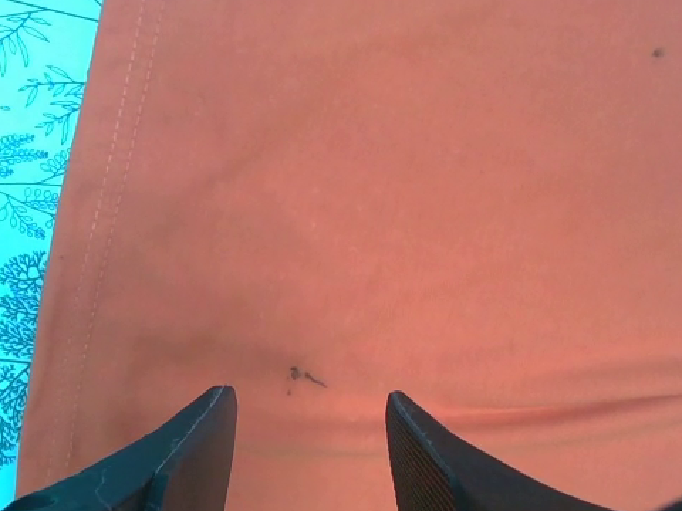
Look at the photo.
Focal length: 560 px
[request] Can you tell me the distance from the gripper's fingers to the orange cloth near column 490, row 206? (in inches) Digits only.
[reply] 4.3
